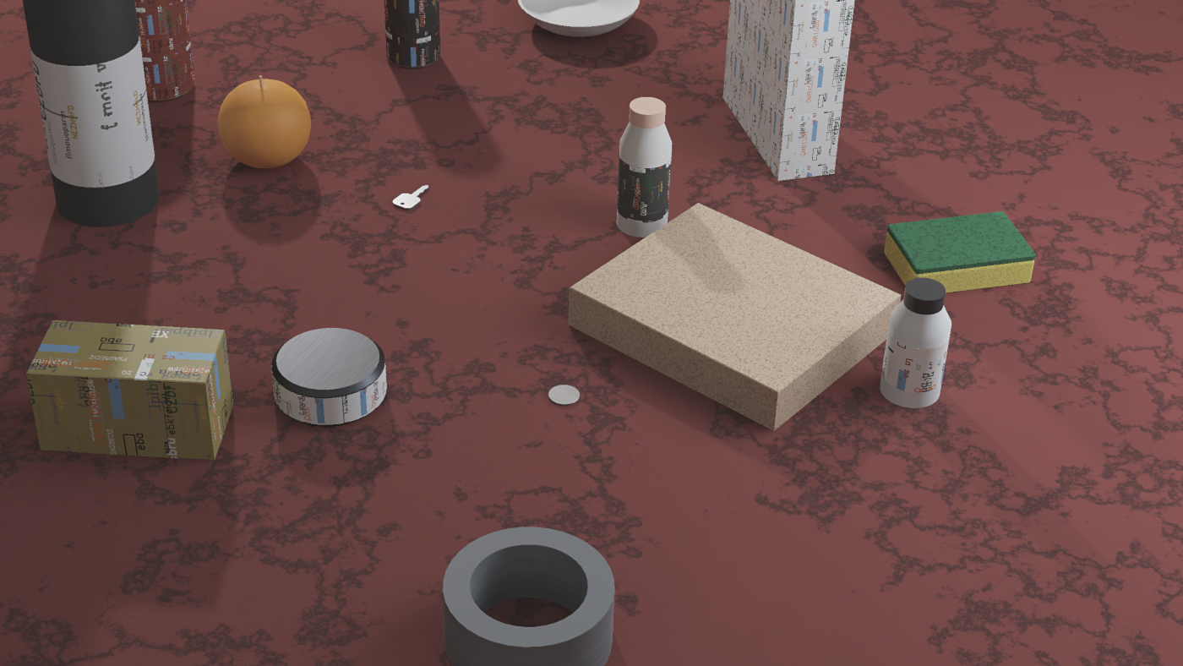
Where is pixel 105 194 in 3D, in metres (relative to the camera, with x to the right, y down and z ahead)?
(-0.411, -0.117, 1.620)

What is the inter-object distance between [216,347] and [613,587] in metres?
0.358

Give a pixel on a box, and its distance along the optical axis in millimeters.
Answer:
(131, 390), 1359 millimeters

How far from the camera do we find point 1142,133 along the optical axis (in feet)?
5.946

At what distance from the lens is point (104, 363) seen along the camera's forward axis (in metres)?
1.366

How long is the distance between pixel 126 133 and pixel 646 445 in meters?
0.527

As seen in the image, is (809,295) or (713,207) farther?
(713,207)

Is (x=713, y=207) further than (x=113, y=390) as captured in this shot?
Yes

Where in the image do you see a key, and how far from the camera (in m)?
[409, 199], 1.680 m

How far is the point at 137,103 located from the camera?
5.241 ft

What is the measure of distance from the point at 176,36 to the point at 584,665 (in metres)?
0.837

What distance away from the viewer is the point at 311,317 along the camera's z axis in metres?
1.540

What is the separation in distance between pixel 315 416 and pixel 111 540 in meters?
0.179

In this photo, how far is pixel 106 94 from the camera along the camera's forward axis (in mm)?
1568

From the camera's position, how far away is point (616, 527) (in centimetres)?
134.7

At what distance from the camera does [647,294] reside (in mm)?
1512

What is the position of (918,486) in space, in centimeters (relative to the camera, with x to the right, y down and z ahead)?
(23.7, 11.1, 139.1)

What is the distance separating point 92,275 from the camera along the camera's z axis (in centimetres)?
158.0

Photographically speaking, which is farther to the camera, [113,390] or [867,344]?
[867,344]
